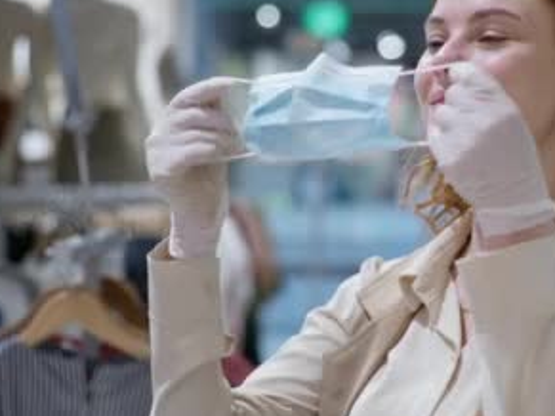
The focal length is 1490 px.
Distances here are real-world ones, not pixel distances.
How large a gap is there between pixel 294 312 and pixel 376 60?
121 centimetres

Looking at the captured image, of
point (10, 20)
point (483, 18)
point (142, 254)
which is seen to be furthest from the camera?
point (10, 20)

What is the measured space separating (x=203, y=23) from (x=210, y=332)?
18.4 feet

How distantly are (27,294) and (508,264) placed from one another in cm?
202

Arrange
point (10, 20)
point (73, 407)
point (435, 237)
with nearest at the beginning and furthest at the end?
point (435, 237) → point (73, 407) → point (10, 20)

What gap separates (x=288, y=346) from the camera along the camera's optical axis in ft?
5.43

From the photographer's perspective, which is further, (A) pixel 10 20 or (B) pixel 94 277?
(A) pixel 10 20

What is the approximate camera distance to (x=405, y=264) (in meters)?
1.64

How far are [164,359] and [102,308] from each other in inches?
24.8

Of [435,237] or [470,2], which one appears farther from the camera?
[435,237]

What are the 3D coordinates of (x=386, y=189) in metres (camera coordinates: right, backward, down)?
(0.49, -6.67, -0.08)

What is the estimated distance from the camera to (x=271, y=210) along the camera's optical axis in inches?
268

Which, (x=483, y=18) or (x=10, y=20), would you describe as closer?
(x=483, y=18)

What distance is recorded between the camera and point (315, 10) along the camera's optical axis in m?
6.99

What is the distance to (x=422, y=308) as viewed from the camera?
1.60 metres

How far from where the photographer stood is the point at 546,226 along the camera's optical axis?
49.1 inches

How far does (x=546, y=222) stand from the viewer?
1.25 metres

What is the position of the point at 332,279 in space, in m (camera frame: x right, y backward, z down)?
(0.26, -6.93, 0.33)

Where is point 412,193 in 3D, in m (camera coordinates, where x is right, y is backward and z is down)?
(0.15, -1.66, -0.02)

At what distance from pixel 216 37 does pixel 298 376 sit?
5.47 metres

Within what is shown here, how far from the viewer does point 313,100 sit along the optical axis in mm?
1419

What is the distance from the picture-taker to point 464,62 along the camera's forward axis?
138 centimetres

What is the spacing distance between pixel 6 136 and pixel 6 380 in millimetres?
2275
